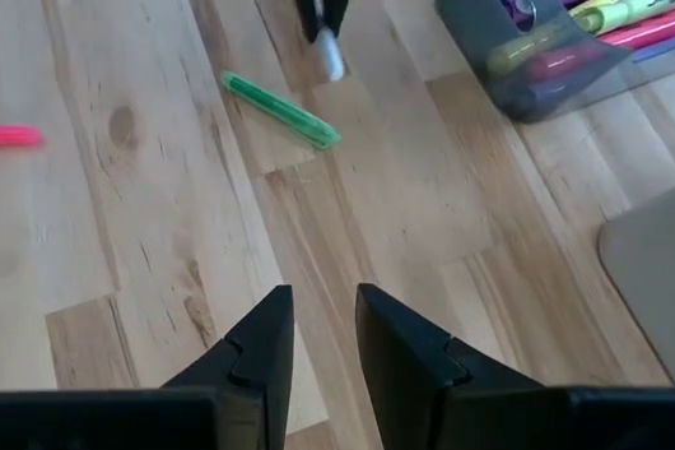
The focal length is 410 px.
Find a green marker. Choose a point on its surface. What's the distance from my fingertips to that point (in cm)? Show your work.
Where the fingertips would meet: pixel (329, 301), depth: about 10.9 cm
Green marker: pixel (305, 123), depth: about 25.9 cm
Forward = object depth - fingertip depth = 25.9 - 10.9 = 15.0 cm
Right of the fingertips: about -0.1 cm
Down from the fingertips: about -8.6 cm
Distance = sqrt(forward^2 + right^2 + down^2) = sqrt(15.0^2 + (-0.1)^2 + (-8.6)^2) = 17.3 cm
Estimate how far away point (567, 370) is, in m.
0.23
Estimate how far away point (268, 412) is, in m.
0.06
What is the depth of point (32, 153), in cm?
25.4
